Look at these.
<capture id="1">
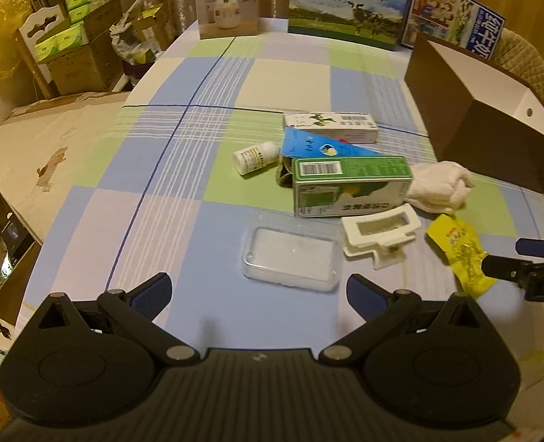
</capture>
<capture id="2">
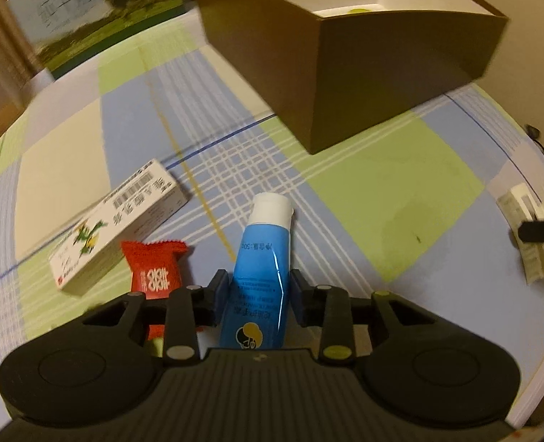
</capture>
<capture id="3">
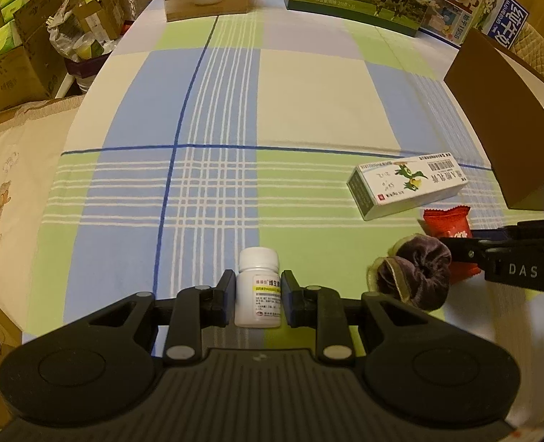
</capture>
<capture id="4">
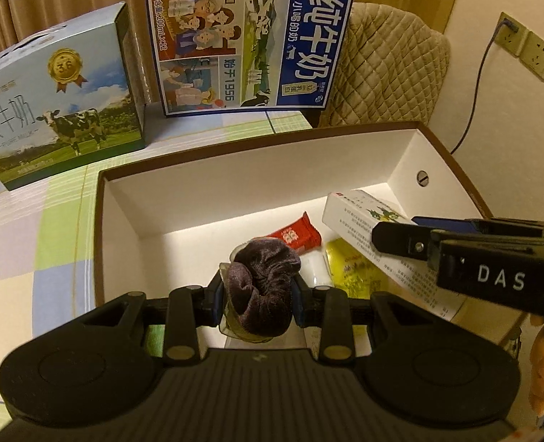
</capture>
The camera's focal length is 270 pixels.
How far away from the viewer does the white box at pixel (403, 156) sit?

It's roughly 0.314 metres from the lens.

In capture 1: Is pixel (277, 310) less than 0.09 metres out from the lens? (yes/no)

No

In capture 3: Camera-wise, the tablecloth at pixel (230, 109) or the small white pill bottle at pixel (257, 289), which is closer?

The small white pill bottle is the nearer one.

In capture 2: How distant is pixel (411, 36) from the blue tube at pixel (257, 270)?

About 0.189 metres apart.

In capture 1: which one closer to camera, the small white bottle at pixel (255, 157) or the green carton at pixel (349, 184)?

The closer one is the green carton.

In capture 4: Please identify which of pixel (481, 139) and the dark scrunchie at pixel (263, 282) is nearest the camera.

Looks like the dark scrunchie at pixel (263, 282).

